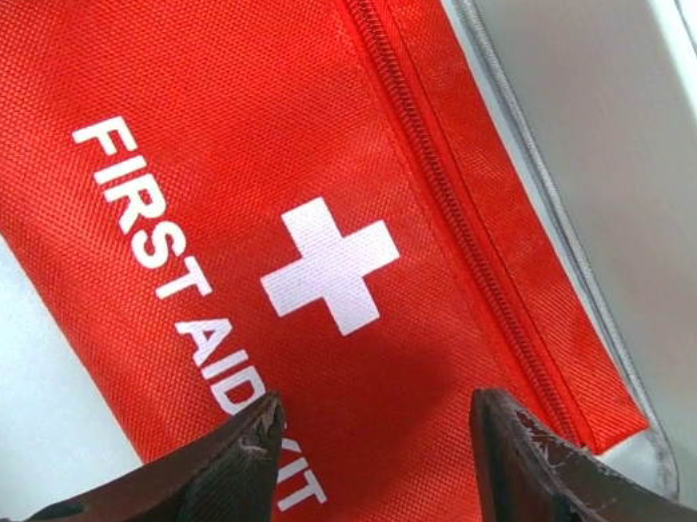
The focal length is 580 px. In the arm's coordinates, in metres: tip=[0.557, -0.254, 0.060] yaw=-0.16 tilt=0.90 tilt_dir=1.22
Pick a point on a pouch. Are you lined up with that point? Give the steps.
Pouch: pixel (245, 180)
Spot straight below the gripper: (383, 399)
Offset right in the picture ≈ -0.036 m
Offset up in the picture ≈ 0.056 m
Picture right, in the arm's axes = (cos(yaw), sin(yaw)) = (cos(-0.16), sin(-0.16)) = (0.987, -0.159)
Picture up, in the arm's axes = (-sin(yaw), cos(yaw)) = (0.159, 0.987)
Move = offset right × picture right + offset up × picture up = -0.036 × (0.987, -0.159) + 0.056 × (0.159, 0.987) = (-0.027, 0.061) m
Goal = tip + move = (0.557, -0.254) + (-0.027, 0.061) = (0.530, -0.193) m
Length of the move = √((-0.027)² + 0.061²) = 0.067 m
Lined up (within 0.02 m)? 0.067 ≥ 0.02, so no
